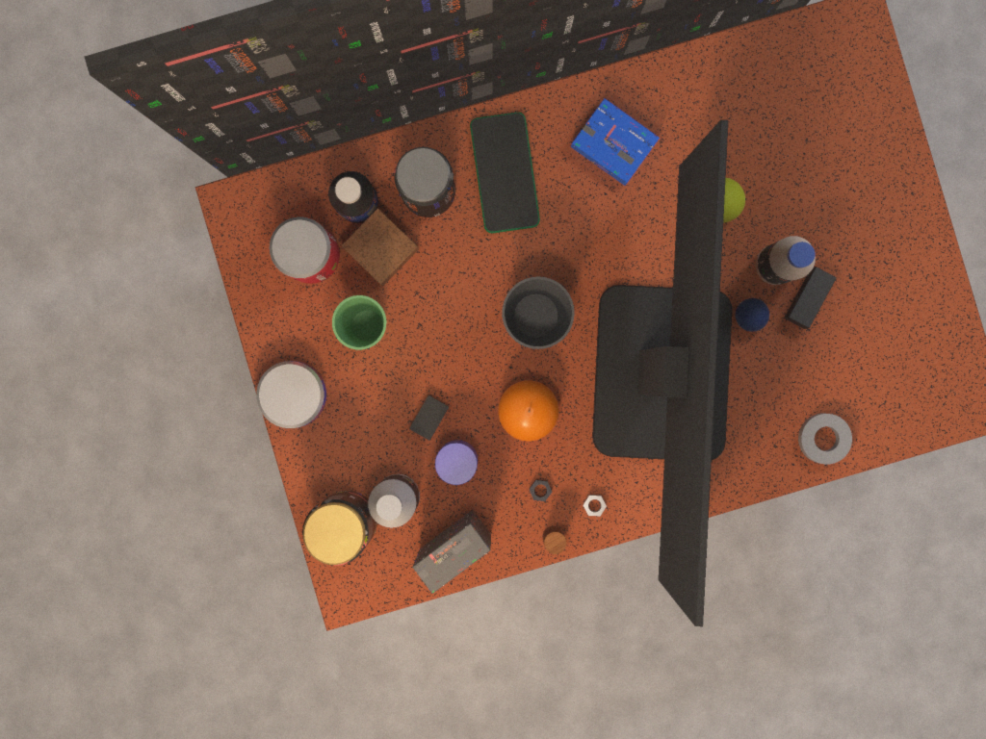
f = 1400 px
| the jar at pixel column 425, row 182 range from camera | 1.65 m. |
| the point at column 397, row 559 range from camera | 1.79 m. |
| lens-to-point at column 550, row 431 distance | 1.75 m. |
